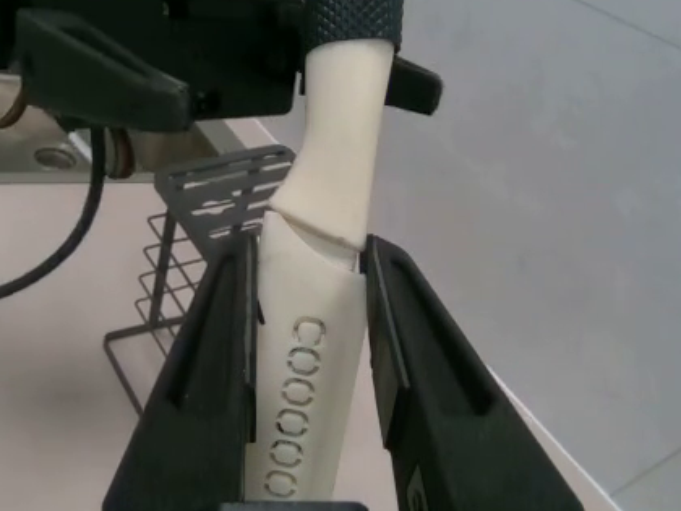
The distance from the camera to the point at (278, 468) is 10.6 cm.
From where the picture was taken, the point at (594, 214) is about 61.1 cm away.
The distance from the camera to the point at (65, 414) is 43.2 cm.
The straight-line distance between the point at (278, 468) and the point at (325, 154) is 6.3 cm.
The distance from the camera to the point at (341, 393) comes out to 10.9 cm.
The distance between the lens and the point at (55, 391) is 44.3 cm.
In camera coordinates, the point at (461, 169) has a depth of 73.1 cm.
Going straight from the point at (341, 393) to the point at (461, 169) covers 65.8 cm.
